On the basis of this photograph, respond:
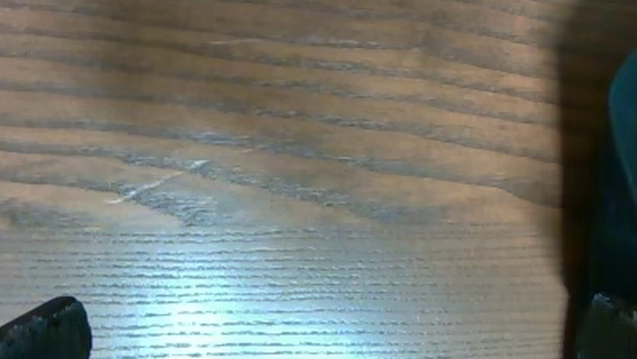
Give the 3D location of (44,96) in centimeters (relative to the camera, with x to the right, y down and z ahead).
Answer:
(-9.8, -3.0, 18.7)

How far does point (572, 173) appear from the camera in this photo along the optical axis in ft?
0.73

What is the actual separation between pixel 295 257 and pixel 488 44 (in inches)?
4.61

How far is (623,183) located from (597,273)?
41 mm

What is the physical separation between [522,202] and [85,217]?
0.17 meters

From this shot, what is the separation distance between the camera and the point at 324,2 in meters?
0.20

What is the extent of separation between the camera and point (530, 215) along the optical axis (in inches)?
8.78

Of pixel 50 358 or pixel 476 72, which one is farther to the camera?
pixel 476 72

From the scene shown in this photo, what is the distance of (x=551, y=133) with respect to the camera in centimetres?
21.8

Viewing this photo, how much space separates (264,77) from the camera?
0.20 m

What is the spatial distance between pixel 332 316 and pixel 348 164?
63mm

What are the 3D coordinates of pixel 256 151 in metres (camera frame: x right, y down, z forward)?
(-0.023, -0.011, 0.201)

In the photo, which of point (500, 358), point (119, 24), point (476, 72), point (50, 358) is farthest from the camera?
point (500, 358)

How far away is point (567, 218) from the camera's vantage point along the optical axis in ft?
0.74

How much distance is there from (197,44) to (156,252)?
8.0 cm

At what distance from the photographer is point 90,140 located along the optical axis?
19.2 cm

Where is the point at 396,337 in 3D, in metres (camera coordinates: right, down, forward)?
(0.033, 0.066, 0.222)

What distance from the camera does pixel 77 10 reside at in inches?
7.23

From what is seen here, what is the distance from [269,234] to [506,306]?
109 millimetres

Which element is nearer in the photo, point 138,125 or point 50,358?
point 50,358

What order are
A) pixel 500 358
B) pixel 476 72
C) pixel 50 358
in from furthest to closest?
pixel 500 358 → pixel 476 72 → pixel 50 358

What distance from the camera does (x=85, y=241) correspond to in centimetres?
19.7
